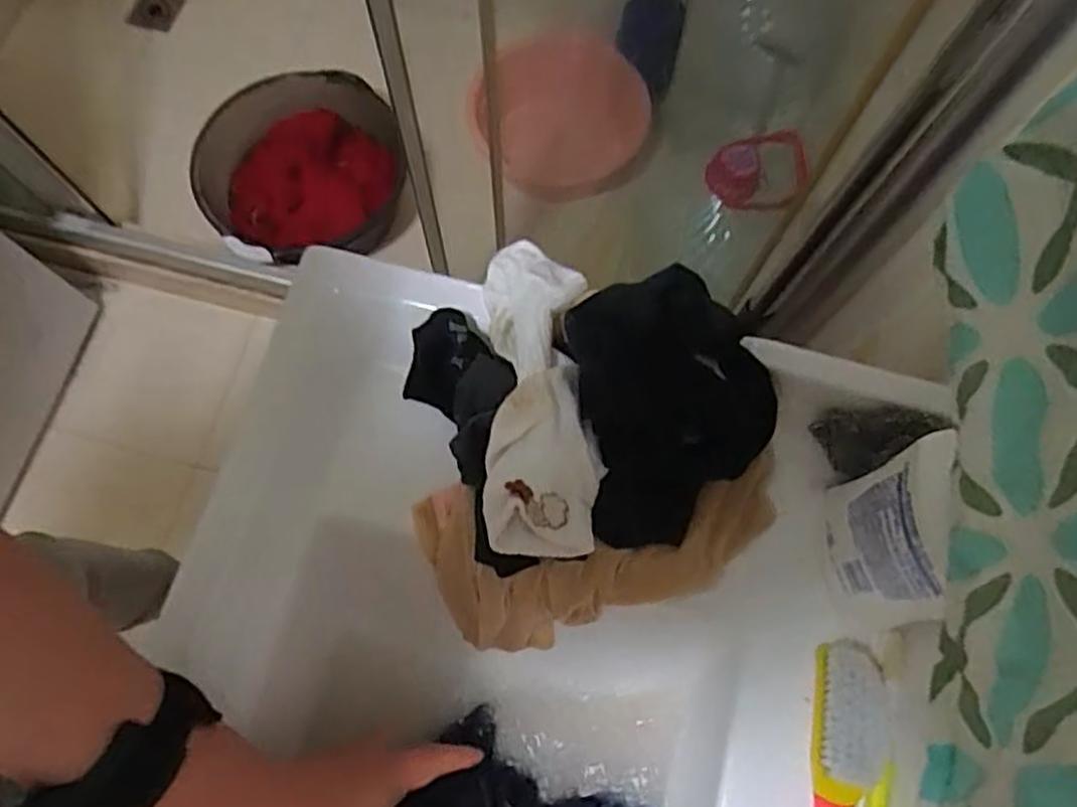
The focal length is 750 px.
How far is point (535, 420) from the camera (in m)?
0.440
